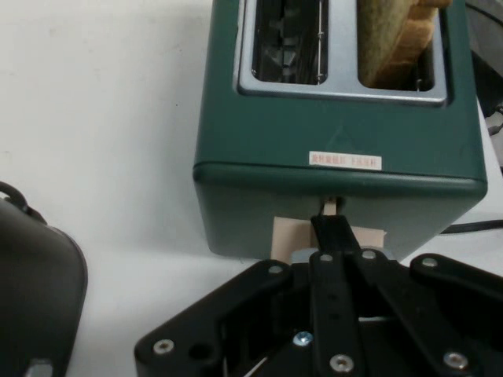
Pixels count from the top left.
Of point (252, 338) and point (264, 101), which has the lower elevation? Point (264, 101)
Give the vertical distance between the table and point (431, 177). About 162mm
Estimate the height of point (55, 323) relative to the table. About 42mm
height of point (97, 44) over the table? About 0mm
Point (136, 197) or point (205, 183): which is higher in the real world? Point (205, 183)
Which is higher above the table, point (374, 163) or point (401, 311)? Point (401, 311)
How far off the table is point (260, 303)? About 209mm
